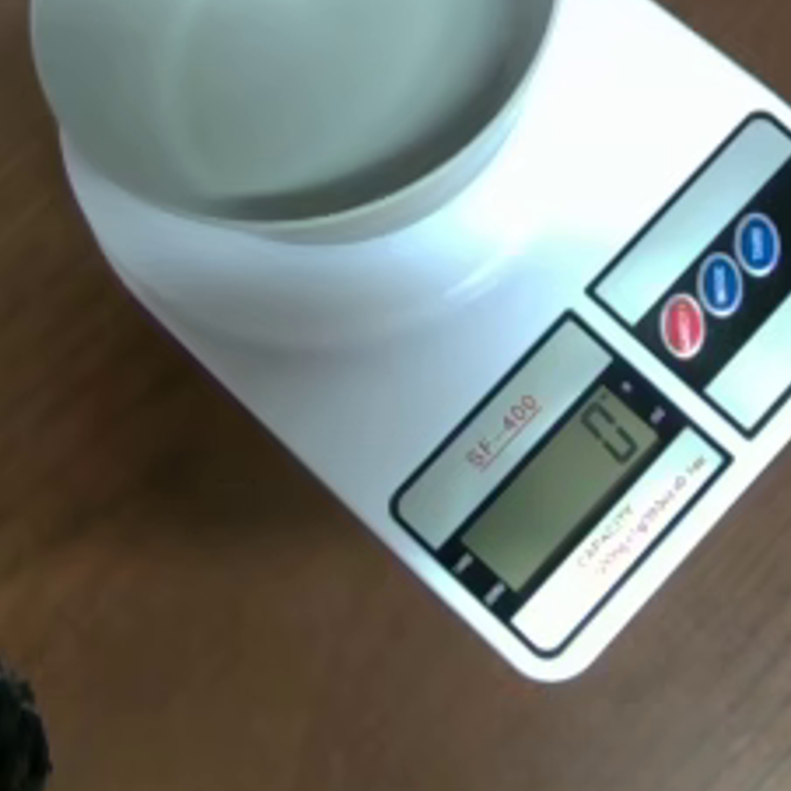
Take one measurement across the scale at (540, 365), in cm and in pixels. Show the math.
Actual size ~ 15.1 cm
Opposite edges: (289, 444), (673, 17)
Size in the image = sqrt((673 - 289)**2 + (444 - 17)**2) = 574 px
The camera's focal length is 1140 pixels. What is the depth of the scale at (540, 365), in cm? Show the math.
Depth = focal length * actual size / size in the image = 1140 * 15.1 / 574 = 30.0 cm
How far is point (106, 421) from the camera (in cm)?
31.3
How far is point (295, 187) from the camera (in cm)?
28.2
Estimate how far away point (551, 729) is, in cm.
28.2
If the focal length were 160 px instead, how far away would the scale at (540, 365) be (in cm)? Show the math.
Depth = focal length * actual size / size in the image = 160 * 15.1 / 574 = 4.2 cm
